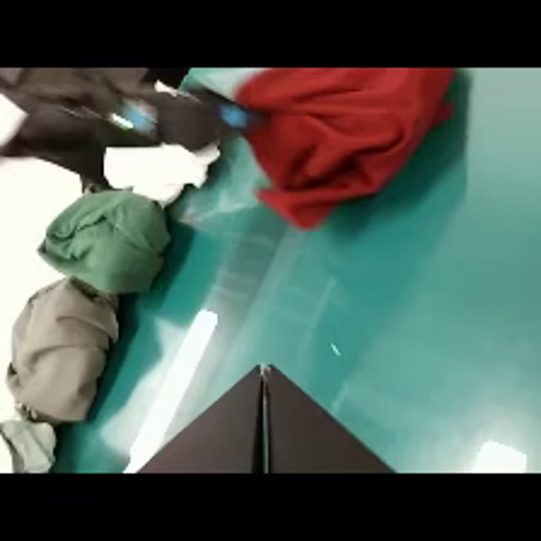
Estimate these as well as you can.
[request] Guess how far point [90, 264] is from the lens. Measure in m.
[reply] 0.743m
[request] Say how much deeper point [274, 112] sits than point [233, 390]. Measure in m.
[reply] 0.362m
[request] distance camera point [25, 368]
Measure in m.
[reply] 0.741m
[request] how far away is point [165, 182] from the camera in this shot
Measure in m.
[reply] 0.796m
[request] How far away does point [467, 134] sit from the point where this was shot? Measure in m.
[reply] 0.526m
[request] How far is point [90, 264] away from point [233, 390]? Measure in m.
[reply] 0.631m
